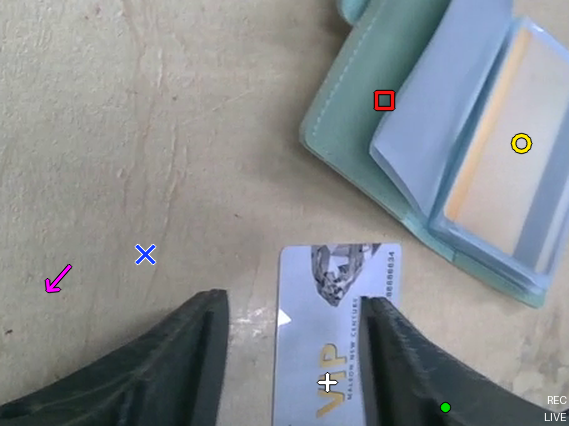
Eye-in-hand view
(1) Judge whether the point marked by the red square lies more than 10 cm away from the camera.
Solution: yep
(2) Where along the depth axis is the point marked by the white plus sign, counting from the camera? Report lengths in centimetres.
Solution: 19.5 cm
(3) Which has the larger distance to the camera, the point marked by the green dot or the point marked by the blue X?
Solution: the point marked by the blue X
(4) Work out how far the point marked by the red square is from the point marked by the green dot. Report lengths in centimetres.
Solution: 11.2 cm
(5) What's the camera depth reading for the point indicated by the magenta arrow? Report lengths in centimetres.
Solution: 14.5 cm
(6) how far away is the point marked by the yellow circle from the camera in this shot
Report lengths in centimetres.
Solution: 20.9 cm
